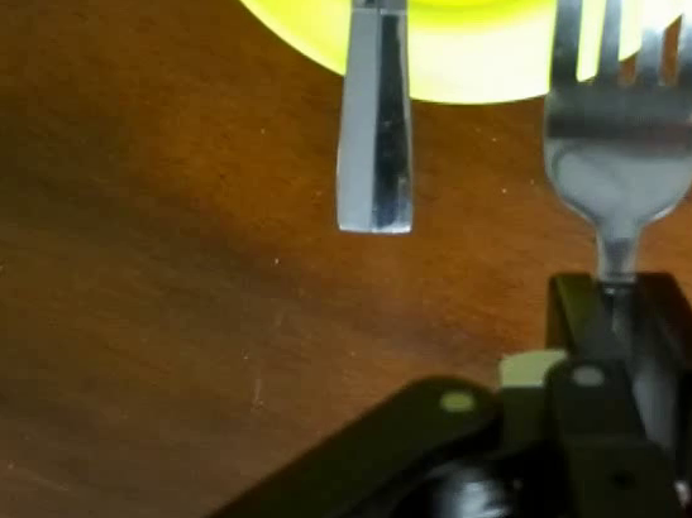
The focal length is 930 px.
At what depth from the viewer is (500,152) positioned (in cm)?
23.8

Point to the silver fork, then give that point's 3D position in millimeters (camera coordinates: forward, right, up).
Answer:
(625, 152), at (160, 50, 19)

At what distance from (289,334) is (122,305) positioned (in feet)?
0.15

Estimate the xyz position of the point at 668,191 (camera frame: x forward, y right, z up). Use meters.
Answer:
(0.160, 0.058, 0.012)

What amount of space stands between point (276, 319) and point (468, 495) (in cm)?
14.0

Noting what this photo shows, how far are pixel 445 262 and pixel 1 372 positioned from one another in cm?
12.2

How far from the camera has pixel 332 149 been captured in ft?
0.79

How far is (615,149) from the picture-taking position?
0.525 feet

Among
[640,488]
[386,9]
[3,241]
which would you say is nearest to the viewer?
[640,488]

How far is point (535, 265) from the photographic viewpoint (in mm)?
247

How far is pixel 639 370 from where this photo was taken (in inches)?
5.96

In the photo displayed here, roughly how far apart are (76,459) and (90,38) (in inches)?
4.52

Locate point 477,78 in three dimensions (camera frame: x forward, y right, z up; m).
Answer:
(0.197, 0.028, 0.039)

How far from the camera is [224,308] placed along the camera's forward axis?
254mm

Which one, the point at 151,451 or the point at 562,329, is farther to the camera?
the point at 151,451

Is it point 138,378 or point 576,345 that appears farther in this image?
point 138,378

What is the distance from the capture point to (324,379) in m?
0.26

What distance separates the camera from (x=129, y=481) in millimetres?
269
